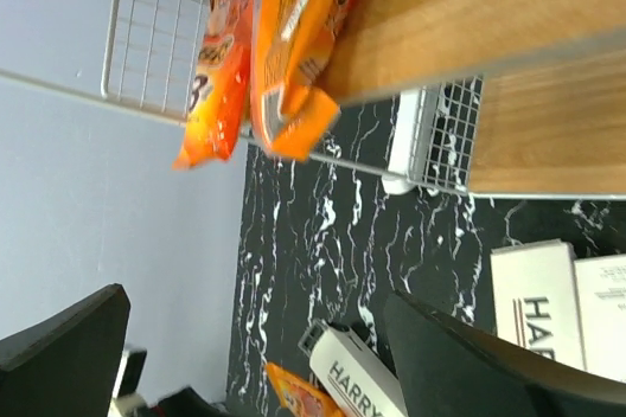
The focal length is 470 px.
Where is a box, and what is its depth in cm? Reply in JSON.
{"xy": [532, 275], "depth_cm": 31.6}
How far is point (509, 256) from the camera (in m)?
0.334
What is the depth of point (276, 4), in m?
0.167
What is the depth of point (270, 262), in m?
0.689
